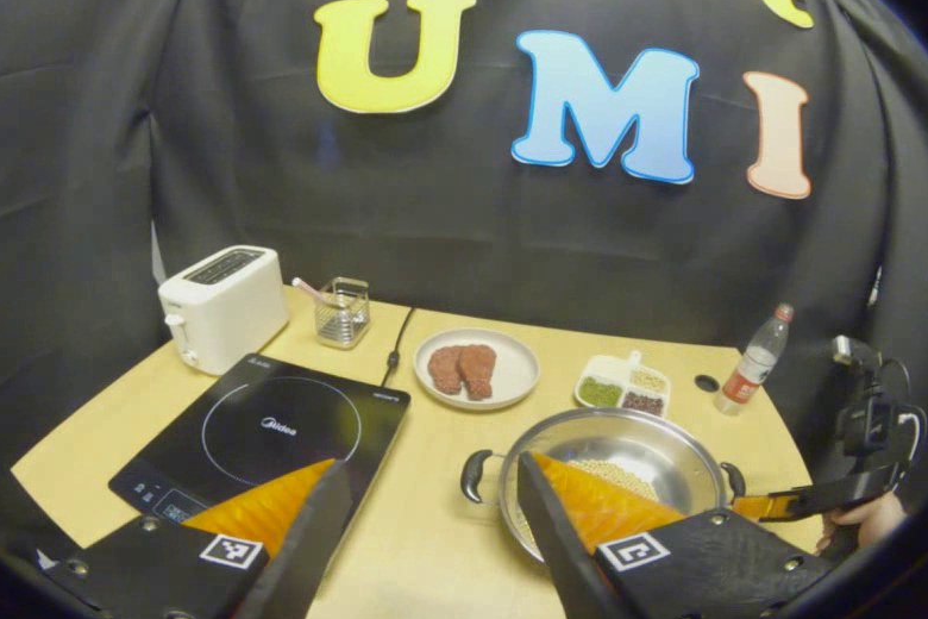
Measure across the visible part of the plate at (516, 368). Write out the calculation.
True span ≈ 22.1 cm
Edge pixels: (414, 369), (538, 369)
Apparent span = 538 - 414 = 124 px
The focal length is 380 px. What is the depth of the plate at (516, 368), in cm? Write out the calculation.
Depth = focal length × true span / apparent span = 380 × 22.1 / 124 = 67.7 cm
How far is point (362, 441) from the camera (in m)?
0.43
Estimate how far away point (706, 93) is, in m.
0.54
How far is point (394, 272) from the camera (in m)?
0.87
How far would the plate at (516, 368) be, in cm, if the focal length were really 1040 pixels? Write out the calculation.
Depth = focal length × true span / apparent span = 1040 × 22.1 / 124 = 185.4 cm
